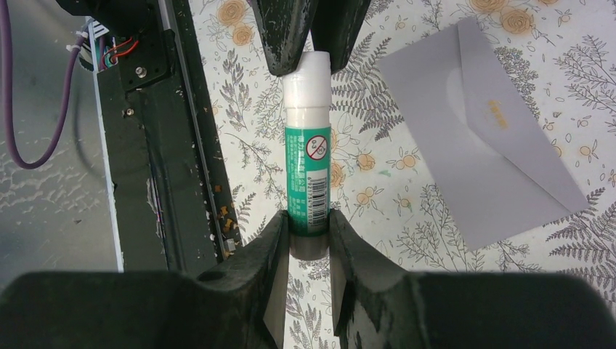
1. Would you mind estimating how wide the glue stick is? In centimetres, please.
1.7 centimeters.
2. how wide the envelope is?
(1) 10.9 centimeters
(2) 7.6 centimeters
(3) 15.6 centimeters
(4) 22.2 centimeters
1
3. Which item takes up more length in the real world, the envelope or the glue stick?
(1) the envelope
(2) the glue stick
1
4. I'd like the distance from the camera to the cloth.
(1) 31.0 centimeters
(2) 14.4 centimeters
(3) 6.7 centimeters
1
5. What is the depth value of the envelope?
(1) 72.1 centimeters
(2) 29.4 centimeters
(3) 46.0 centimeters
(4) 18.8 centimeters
2
